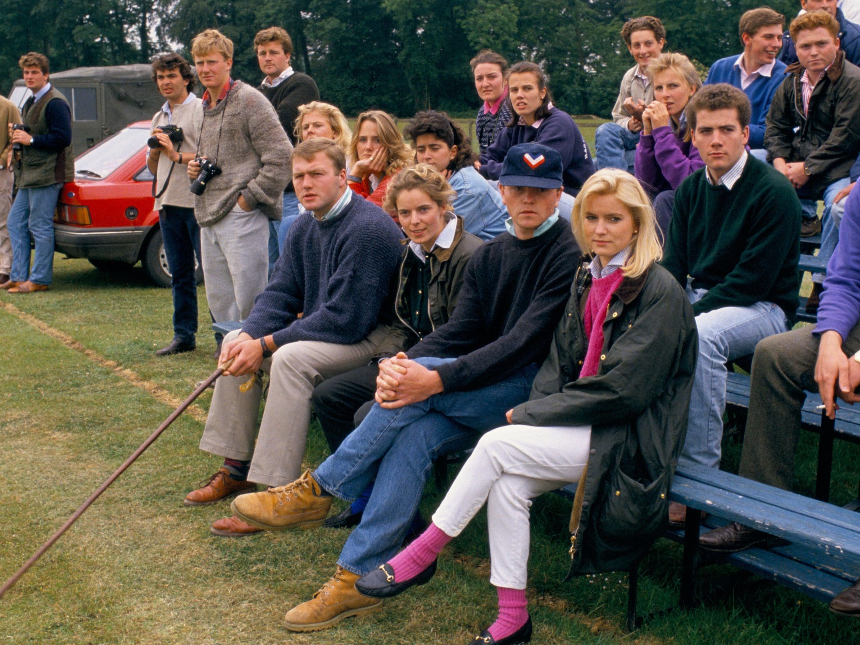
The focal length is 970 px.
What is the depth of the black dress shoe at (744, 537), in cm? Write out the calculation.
Opposite edges: (700, 546), (777, 536)
Actual span parallel to the image plane ≈ 27.3 cm
Apparent span = √((777 − 700)² + (546 − 536)²) = 78 px
Depth = focal length × actual span / apparent span = 970 × 27.3 / 78 = 339.5 cm
